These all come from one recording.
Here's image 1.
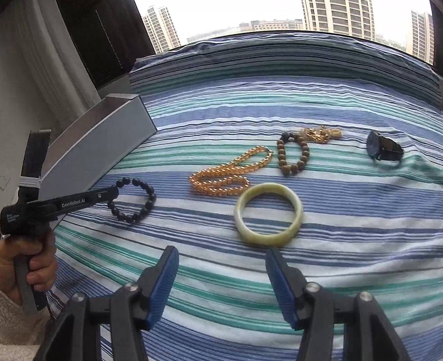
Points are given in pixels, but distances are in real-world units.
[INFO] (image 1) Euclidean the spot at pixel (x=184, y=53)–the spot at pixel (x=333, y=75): 49.4 cm
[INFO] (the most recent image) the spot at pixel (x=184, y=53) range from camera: 55.9 cm
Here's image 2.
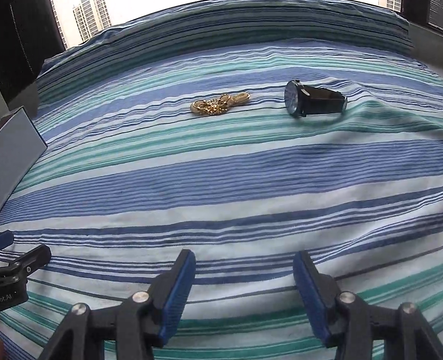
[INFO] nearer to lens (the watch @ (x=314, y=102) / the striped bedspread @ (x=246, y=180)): The striped bedspread
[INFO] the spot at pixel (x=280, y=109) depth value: 24.6 cm
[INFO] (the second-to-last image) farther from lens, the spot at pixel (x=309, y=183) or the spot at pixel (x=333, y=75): The spot at pixel (x=333, y=75)
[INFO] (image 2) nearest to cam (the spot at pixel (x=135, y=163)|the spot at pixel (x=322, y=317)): The spot at pixel (x=322, y=317)
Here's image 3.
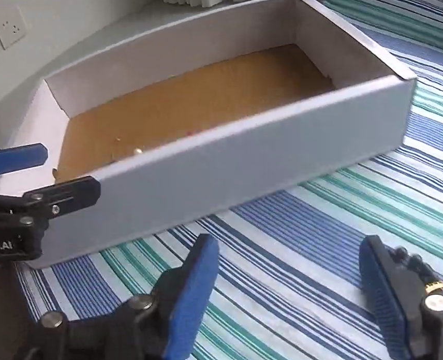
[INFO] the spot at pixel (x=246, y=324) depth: 26.1 cm
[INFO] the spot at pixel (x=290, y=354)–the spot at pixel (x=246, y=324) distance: 4.7 cm
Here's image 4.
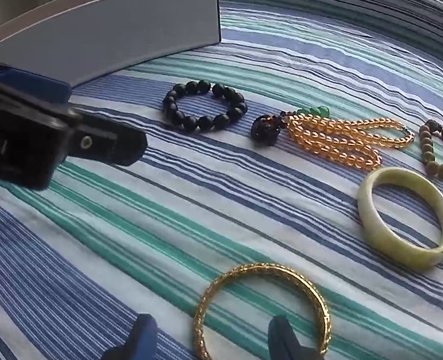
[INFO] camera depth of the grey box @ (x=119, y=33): 31.8 cm
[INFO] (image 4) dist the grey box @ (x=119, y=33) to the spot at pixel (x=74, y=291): 30.0 cm
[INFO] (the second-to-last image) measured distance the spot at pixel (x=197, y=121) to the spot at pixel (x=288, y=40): 24.3 cm
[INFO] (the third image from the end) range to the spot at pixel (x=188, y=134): 24.2 cm
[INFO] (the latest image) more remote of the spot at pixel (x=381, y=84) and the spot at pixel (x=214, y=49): The spot at pixel (x=214, y=49)
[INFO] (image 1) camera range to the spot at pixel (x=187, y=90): 57.0 cm
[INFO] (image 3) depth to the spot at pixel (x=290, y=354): 23.4 cm
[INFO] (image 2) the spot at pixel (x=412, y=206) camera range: 13.1 cm
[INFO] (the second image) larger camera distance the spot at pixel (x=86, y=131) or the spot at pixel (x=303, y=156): The spot at pixel (x=86, y=131)
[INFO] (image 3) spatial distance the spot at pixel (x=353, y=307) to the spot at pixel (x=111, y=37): 85.6 cm
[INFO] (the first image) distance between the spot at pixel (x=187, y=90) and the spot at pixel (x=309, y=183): 50.3 cm
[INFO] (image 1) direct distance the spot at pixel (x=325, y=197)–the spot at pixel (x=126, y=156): 39.2 cm
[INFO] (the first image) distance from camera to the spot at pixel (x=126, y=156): 39.1 cm
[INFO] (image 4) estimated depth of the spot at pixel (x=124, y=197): 19.5 cm
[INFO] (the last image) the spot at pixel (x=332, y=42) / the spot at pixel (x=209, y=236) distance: 39.1 cm
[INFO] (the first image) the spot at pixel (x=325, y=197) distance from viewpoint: 20.9 cm
